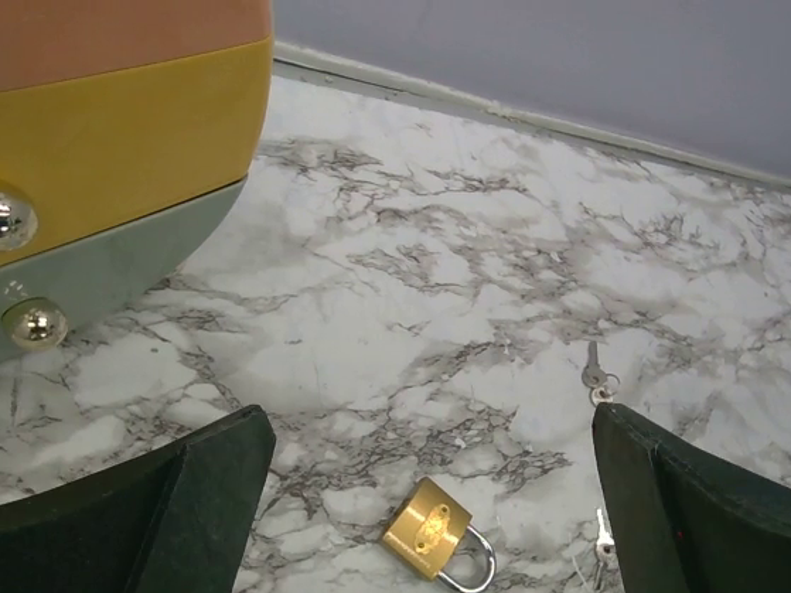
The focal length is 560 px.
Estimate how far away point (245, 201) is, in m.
0.378
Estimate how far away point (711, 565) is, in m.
0.083
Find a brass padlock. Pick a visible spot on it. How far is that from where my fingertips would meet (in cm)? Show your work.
Where the fingertips would meet: at (431, 416), depth ≈ 14.9 cm
Brass padlock: at (426, 531), depth ≈ 32.4 cm
Ahead = object depth - fingertip depth = 32.4 - 14.9 = 17.5 cm
Right of the fingertips ≈ -1.1 cm
Down from the fingertips ≈ 8.9 cm
Straight-line distance = √(ahead² + right² + down²) = √(17.5² + (-1.1)² + 8.9²) = 19.7 cm
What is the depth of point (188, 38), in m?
0.184
